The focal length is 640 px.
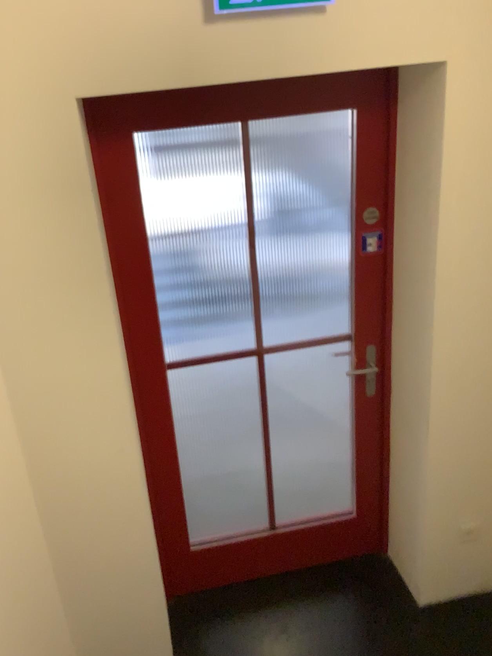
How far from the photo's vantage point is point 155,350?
236 centimetres

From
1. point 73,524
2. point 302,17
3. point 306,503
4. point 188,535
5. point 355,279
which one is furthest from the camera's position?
point 306,503

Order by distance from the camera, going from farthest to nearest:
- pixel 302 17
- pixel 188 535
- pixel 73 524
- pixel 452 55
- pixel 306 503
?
pixel 306 503 > pixel 188 535 > pixel 73 524 > pixel 452 55 > pixel 302 17

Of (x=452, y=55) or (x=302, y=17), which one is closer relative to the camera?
(x=302, y=17)

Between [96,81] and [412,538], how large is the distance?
205cm

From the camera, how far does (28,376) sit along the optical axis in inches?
74.8

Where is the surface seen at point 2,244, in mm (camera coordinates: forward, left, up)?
(1727, 667, 230)

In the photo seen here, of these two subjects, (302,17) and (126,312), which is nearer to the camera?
(302,17)

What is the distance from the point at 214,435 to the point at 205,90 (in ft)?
7.63

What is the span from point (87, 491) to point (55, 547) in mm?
248

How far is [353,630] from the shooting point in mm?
2600

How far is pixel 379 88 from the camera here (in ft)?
6.89

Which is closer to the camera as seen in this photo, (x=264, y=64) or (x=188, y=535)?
(x=264, y=64)

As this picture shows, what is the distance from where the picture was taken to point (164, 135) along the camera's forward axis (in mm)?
2031

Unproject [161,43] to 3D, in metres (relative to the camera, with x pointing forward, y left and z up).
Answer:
(1.61, 0.22, 0.73)

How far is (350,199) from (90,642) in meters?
1.89

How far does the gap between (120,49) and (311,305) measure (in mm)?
2168

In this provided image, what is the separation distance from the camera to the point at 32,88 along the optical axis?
1.59 m

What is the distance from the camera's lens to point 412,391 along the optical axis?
236 cm

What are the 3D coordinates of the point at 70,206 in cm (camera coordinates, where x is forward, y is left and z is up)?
(172, 48, 33)

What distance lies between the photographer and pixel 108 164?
2.03 meters

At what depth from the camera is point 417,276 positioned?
2.15 m

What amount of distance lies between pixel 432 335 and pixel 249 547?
4.26ft
